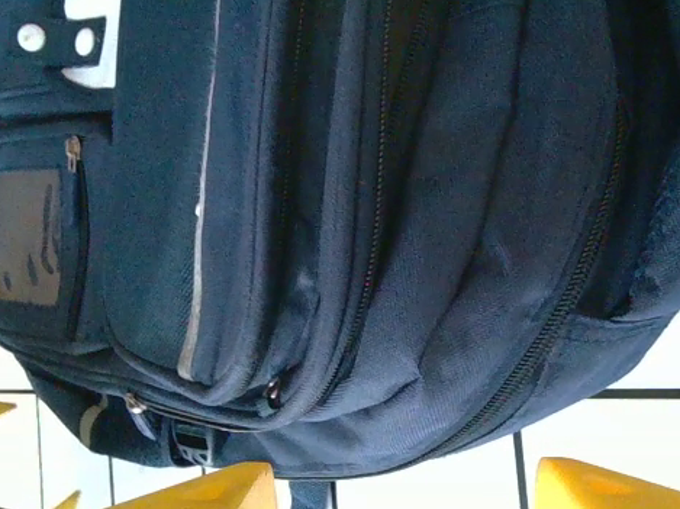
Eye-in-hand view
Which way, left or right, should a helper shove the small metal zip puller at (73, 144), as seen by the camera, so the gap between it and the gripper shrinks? right
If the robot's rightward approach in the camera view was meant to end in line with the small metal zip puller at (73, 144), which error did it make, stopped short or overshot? overshot
